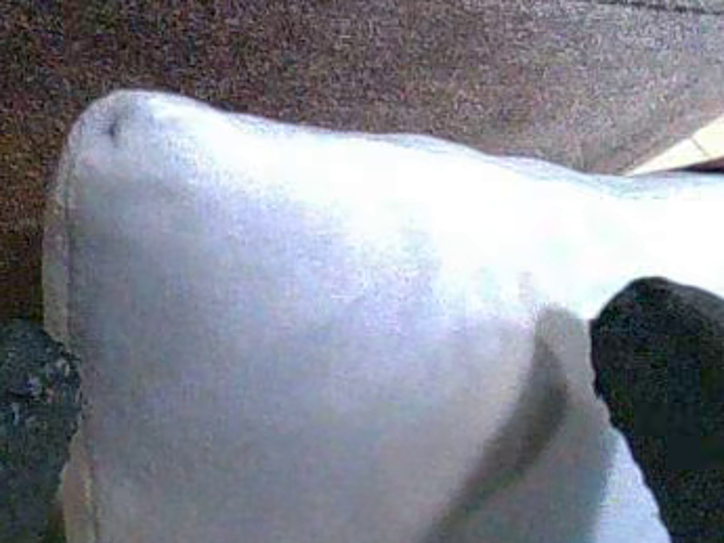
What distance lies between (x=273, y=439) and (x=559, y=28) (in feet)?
0.301

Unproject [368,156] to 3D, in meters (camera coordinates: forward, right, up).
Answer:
(0.113, 0.001, 0.015)

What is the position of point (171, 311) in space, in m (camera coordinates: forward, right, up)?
(0.097, -0.022, -0.005)

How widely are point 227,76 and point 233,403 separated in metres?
0.051

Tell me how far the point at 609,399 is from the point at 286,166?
0.049 metres

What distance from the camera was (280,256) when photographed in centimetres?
9.9

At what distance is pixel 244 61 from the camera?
122 millimetres

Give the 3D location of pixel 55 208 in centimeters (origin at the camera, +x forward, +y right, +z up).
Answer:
(9.8, -3.7, 0.7)

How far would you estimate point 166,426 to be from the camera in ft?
0.327

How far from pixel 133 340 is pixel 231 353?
1.2 cm

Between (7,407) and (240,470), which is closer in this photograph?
(7,407)

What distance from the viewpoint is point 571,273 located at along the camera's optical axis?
0.402ft

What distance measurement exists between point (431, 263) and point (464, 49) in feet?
0.170

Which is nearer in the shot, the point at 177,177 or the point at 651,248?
the point at 177,177

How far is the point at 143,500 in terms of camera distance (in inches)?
3.97

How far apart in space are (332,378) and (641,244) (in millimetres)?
62

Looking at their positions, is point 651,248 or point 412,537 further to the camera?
point 651,248

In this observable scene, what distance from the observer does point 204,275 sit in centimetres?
9.6

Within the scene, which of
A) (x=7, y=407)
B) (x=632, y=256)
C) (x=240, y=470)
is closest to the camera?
(x=7, y=407)

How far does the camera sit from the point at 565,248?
12.4cm

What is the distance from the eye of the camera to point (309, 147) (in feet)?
0.353

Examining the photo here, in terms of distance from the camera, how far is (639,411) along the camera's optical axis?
0.331 ft

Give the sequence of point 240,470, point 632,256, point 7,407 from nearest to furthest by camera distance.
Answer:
point 7,407
point 240,470
point 632,256
